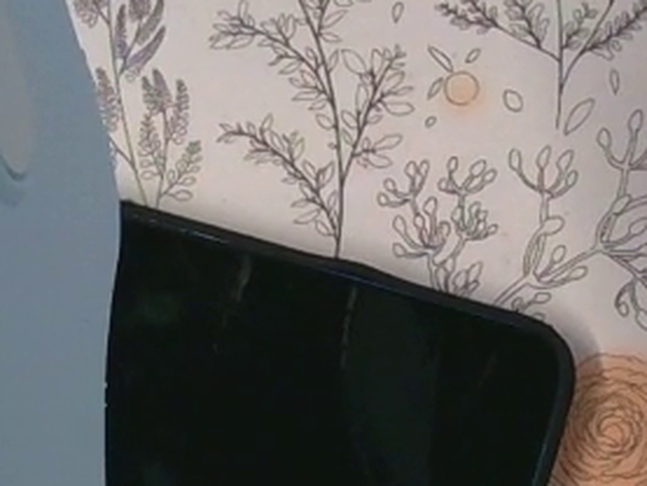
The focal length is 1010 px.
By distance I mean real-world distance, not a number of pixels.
From the spot at pixel (349, 356) to the spot at pixel (454, 335) it is 0.026m.
From the look of it, the spot at pixel (454, 335) is 0.237m from the camera.
The camera is separated from the spot at pixel (349, 356) by 0.241m.
The range from the camera to the spot at pixel (479, 197) is 0.253m.
The spot at pixel (157, 57) sits 0.280m from the camera.
The spot at pixel (307, 110) is at a depth of 0.268m.
